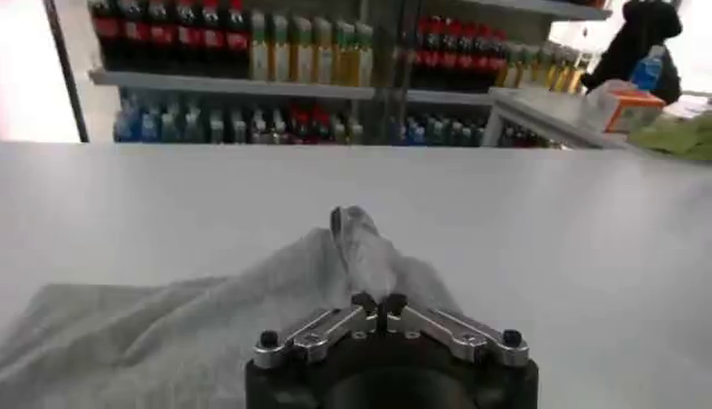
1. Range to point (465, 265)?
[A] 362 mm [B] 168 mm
[A]
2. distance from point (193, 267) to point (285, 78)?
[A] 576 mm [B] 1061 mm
[B]
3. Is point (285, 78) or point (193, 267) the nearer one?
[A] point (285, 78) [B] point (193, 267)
[B]
